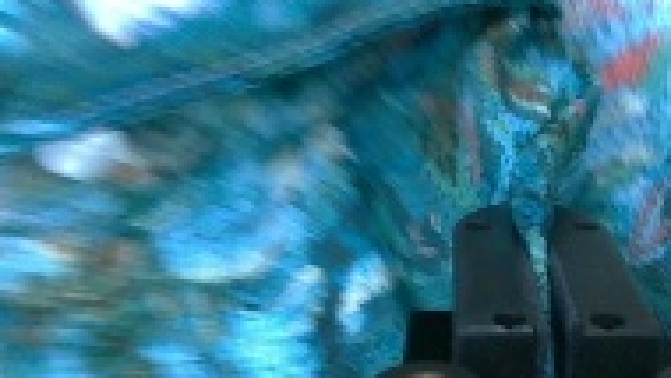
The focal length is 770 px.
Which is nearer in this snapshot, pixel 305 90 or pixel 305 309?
pixel 305 309

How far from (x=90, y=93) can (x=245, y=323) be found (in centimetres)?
5.6

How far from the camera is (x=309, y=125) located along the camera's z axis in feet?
0.462

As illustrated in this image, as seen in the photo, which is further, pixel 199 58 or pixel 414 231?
pixel 199 58

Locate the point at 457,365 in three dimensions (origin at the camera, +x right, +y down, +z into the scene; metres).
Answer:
(0.012, 0.018, 0.075)

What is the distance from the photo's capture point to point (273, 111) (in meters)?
0.143

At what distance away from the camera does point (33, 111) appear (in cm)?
15.2

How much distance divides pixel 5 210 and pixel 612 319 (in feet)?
0.364

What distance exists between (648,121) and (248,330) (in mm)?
75

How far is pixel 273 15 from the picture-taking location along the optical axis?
0.150m

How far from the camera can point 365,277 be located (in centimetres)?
12.3

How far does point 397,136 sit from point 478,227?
38mm

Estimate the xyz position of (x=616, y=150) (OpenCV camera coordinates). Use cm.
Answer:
(4.8, -0.7, 12.5)

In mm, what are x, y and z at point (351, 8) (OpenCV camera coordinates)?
(4, -32, 142)

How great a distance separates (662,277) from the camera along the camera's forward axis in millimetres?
111

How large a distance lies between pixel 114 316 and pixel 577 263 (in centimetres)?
7.9

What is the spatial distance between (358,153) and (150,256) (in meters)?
0.039

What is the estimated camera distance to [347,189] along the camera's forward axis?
133mm

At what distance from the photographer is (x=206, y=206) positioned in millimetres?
137

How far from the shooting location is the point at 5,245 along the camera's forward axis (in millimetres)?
142

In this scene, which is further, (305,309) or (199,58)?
(199,58)
